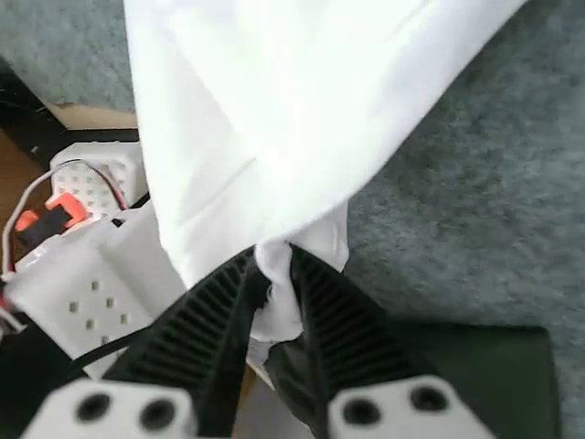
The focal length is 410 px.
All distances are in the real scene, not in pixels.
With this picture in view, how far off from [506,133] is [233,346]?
0.119m

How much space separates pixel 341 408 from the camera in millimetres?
74

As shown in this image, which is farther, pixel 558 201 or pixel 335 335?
pixel 558 201

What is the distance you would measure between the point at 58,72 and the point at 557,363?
0.926 feet

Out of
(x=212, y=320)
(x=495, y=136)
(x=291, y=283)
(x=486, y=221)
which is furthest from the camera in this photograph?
(x=486, y=221)

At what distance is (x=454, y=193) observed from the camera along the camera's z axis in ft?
0.551

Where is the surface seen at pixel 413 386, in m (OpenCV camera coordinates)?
(0.023, 0.032, 0.077)

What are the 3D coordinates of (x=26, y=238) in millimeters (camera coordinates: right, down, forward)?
(-151, 14, 242)

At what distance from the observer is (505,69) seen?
136 mm

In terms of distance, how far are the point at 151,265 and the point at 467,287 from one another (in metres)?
0.145

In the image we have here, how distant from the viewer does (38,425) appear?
0.071 meters

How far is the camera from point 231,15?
0.481 feet

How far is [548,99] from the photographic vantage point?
0.136 m

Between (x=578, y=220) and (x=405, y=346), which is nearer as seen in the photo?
(x=405, y=346)

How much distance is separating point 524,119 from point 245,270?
4.24 inches

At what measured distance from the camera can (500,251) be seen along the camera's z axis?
17.7cm

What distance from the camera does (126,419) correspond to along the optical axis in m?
0.071
